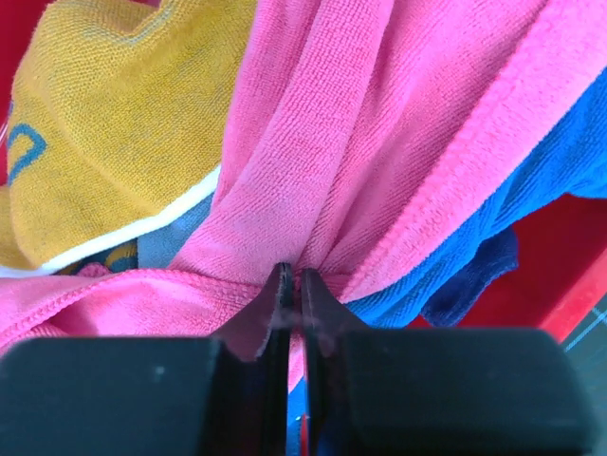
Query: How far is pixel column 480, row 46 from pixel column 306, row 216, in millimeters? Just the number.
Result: 75
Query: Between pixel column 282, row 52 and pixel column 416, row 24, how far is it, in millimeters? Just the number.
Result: 44
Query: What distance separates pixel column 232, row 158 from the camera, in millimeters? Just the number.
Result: 138
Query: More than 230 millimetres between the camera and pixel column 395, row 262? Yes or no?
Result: No
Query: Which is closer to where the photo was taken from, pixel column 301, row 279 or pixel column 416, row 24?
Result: pixel column 416, row 24
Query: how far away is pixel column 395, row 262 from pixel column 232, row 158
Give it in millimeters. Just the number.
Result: 70
